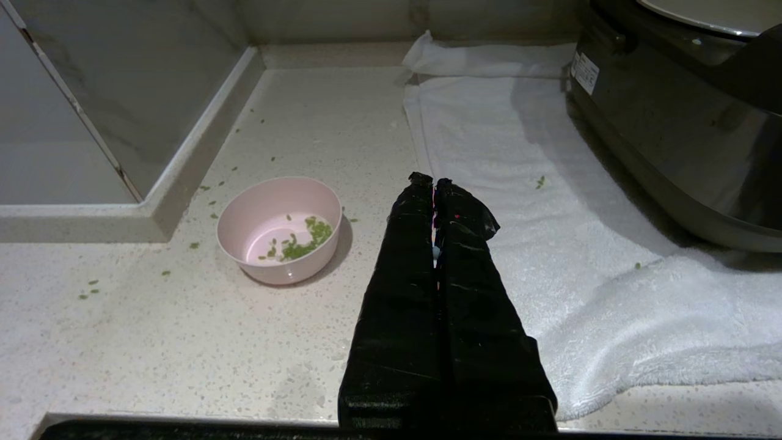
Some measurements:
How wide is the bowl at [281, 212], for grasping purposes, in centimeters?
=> around 11.9 cm
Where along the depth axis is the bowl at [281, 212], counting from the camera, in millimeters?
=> around 434 mm
